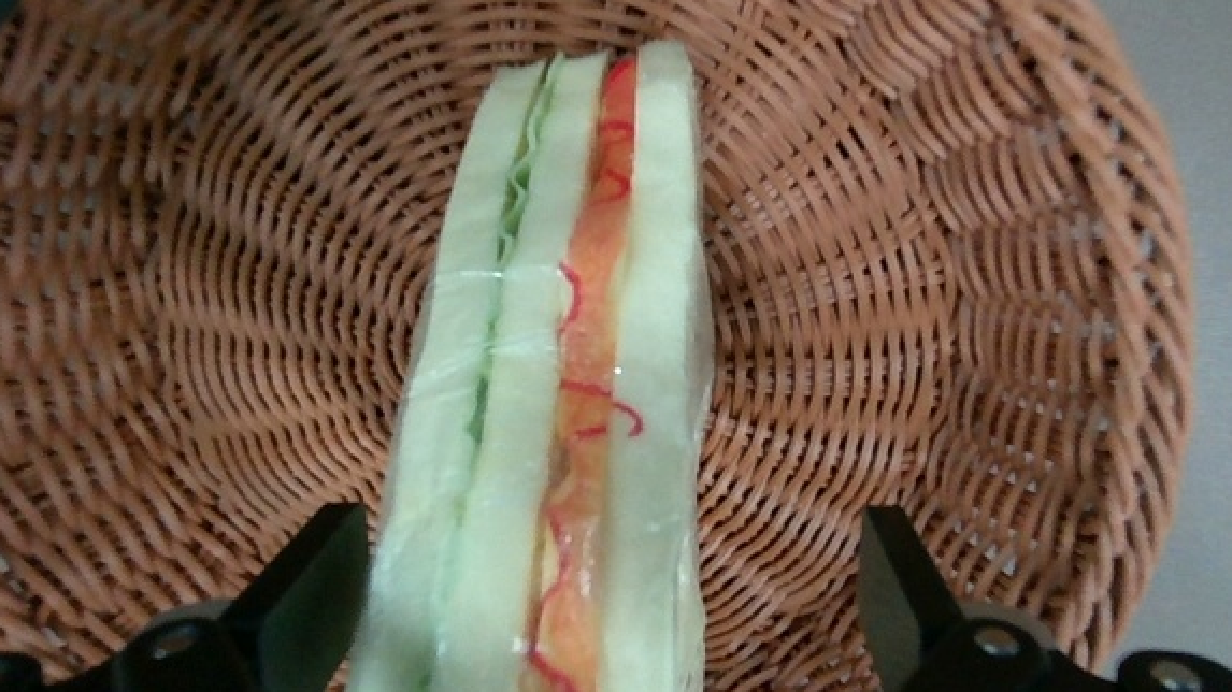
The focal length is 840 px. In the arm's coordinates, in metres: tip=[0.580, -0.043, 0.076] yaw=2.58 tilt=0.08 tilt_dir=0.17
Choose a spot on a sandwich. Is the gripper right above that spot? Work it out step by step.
Sandwich: pixel (555, 433)
Where the gripper would land: (621, 516)
Gap right in the image ≈ -0.008 m
Gap up in the image ≈ 0.027 m
Image right, in the arm's axes = (cos(yaw), sin(yaw)) = (cos(2.58), sin(2.58)) = (-0.846, 0.533)
Image up, in the arm's axes = (-sin(yaw), cos(yaw)) = (-0.533, -0.846)
Move = gap right · image right + gap up · image up = -0.008 · (-0.846, 0.533) + 0.027 · (-0.533, -0.846) = (-0.008, -0.027) m
Goal = tip + move = (0.580, -0.043) + (-0.008, -0.027) = (0.572, -0.070) m
Length of the move = √((-0.008)² + (-0.027)²) = 0.028 m
Lined up (within 0.02 m)? 0.028 ≥ 0.02, so no
